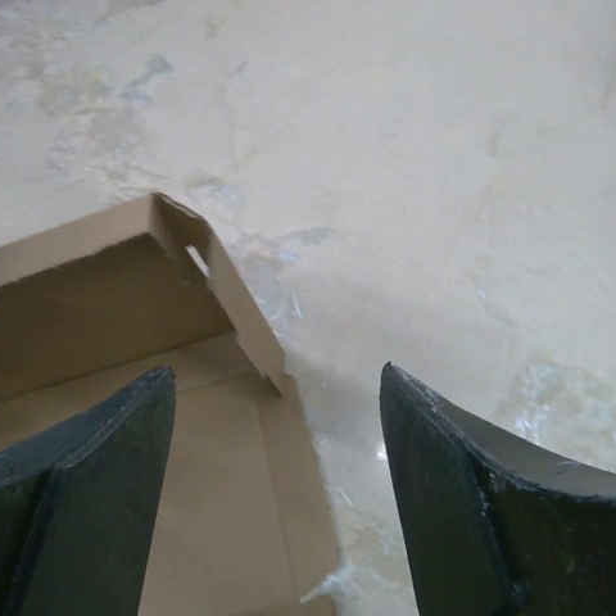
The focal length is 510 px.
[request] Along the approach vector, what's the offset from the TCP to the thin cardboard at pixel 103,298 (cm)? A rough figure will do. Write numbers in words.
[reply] eight centimetres
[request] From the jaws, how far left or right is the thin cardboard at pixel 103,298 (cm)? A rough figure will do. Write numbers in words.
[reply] left: eight centimetres
